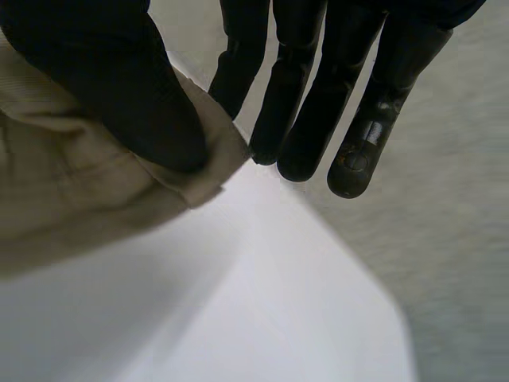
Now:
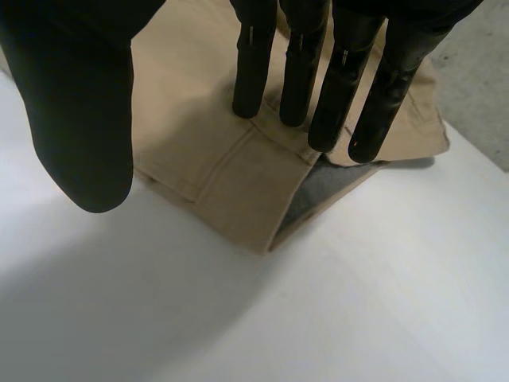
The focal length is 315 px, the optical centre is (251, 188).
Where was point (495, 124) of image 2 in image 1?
[321, 183]
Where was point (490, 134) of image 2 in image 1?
[317, 192]
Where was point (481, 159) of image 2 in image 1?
[309, 216]
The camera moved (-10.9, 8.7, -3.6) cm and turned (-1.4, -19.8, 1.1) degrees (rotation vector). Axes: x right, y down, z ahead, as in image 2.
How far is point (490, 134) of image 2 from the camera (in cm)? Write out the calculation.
Match in image 1: (317, 192)
Lens distortion: small
With the camera's turn undone = (317, 192) rotated by (1.4, 19.8, -1.1) degrees = (445, 182)
Parallax in y = 182 − 134 = 48 px
Pixels from centre = 182 − 188 = -6 px
Depth = (focal length × move down − pixels from centre × move ahead) ÷ parallax = (315 × 8.7 − (-6) × (-3.6)) ÷ 48 = (2740.5 − 21.6) ÷ 48 = 2718.9 ÷ 48 = 56.6 cm
